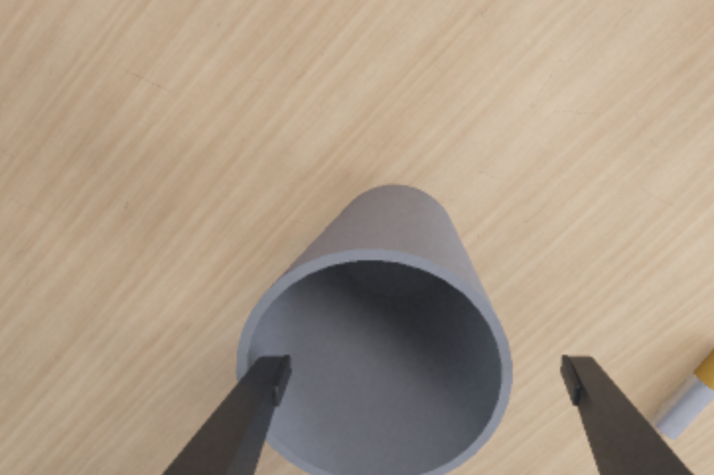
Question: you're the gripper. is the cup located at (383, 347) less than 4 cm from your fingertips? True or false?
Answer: False

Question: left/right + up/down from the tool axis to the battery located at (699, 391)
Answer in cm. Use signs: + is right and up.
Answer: (12.5, -6.9)

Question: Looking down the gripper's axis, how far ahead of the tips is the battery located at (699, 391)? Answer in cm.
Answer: 8.8

